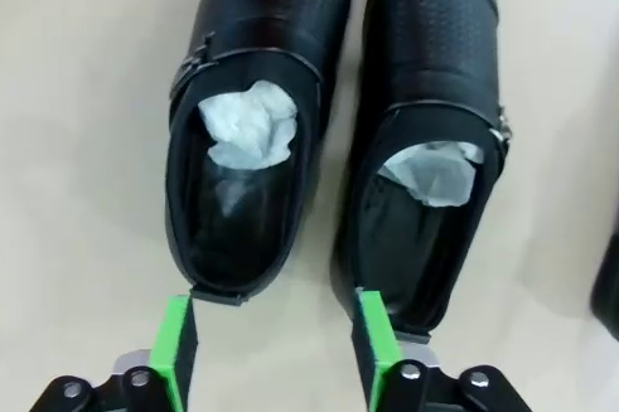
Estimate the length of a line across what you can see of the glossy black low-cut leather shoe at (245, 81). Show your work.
Actual span ≈ 7.5 cm
Edge pixels: (179, 69), (330, 98)
Span in the image = √((330 − 179)² + (98 − 69)²) = 154 px
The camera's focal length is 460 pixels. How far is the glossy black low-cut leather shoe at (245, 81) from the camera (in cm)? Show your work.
Distance from the camera = focal length × actual span / span in the image = 460 × 7.5 / 154 = 22.4 cm
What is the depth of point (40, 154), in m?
0.298
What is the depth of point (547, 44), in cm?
27.5
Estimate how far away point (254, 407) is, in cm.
32.7
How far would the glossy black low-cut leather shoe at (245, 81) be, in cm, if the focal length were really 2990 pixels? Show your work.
Distance from the camera = focal length × actual span / span in the image = 2990 × 7.5 / 154 = 145.6 cm
